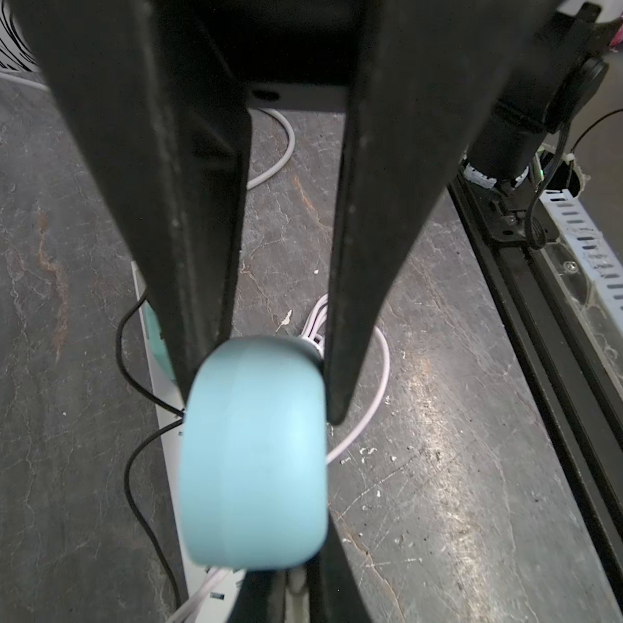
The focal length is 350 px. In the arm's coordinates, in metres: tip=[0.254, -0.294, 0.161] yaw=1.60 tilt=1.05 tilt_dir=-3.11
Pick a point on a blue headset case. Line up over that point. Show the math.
Blue headset case: pixel (254, 470)
Going straight down, the gripper lands at: (296, 512)
Offset right in the image: about -0.007 m
Offset up in the image: about 0.003 m
Image right, in the arm's axes = (cos(yaw), sin(yaw)) = (cos(1.60), sin(1.60)) = (-0.029, 1.000)
Image up, in the arm's axes = (-sin(yaw), cos(yaw)) = (-1.000, -0.029)
Move = offset right * image right + offset up * image up = -0.007 * (-0.029, 1.000) + 0.003 * (-1.000, -0.029) = (-0.003, -0.007) m
Goal = tip + move = (0.254, -0.294) + (-0.003, -0.007) = (0.251, -0.301) m
Distance to move = sqrt((-0.003)^2 + (-0.007)^2) = 0.008 m
Already lined up (within 0.02 m)? 0.008 < 0.02, so yes
